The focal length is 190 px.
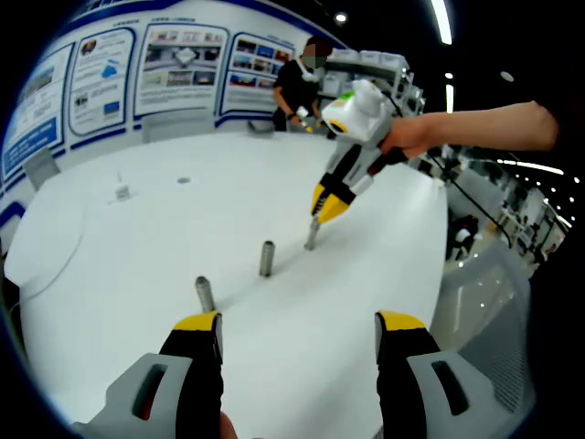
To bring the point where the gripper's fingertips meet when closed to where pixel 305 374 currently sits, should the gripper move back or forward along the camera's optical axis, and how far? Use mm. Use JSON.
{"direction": "forward", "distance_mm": 38}

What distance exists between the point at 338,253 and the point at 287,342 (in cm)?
18.1

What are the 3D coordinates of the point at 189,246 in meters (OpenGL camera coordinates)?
(-0.163, -0.034, -0.266)

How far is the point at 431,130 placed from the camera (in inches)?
8.05

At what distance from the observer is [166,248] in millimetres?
250

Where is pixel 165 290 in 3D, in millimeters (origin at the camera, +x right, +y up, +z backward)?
(-164, -84, -195)

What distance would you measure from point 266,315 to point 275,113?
1.605m

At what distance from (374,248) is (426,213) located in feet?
1.325

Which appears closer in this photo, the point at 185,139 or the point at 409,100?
the point at 185,139

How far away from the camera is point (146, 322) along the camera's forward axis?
151mm

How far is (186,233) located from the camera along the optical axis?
285 mm

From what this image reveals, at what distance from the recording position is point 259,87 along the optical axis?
1989 millimetres

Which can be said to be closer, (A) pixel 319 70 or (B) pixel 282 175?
(B) pixel 282 175

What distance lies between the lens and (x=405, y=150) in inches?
9.57

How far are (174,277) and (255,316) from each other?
121 millimetres

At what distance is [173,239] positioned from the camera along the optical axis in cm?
26.8

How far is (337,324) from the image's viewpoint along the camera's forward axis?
211 millimetres

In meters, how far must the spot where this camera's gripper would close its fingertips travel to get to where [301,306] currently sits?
0.119

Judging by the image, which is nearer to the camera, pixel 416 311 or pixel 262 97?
pixel 416 311

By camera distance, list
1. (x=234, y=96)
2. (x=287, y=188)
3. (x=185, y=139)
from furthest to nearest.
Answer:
(x=234, y=96), (x=185, y=139), (x=287, y=188)

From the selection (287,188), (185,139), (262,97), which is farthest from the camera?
(262,97)

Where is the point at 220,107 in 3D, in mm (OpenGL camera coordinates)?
(-865, 1346, -1829)

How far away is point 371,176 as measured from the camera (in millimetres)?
233

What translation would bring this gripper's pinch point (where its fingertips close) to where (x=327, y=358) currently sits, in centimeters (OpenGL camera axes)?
(3.1, -8.8, -5.7)

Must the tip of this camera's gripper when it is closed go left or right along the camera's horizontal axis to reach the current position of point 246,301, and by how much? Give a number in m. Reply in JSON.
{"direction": "left", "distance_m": 0.063}

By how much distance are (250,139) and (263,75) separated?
1755 mm
